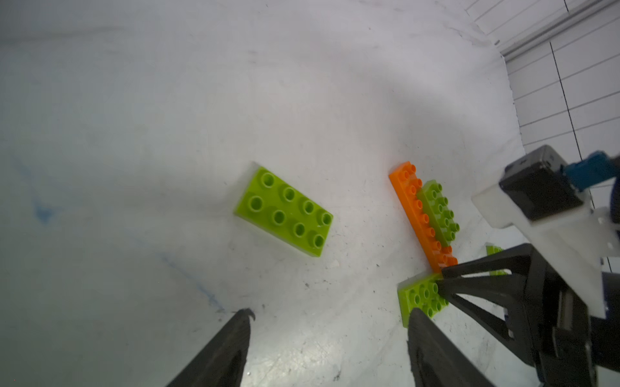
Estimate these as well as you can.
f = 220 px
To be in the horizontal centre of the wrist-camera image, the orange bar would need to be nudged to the left.
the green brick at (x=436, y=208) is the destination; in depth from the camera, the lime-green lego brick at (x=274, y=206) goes farther
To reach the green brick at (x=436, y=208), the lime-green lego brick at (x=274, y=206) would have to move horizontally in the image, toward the right.
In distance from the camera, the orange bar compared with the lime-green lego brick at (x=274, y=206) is farther.
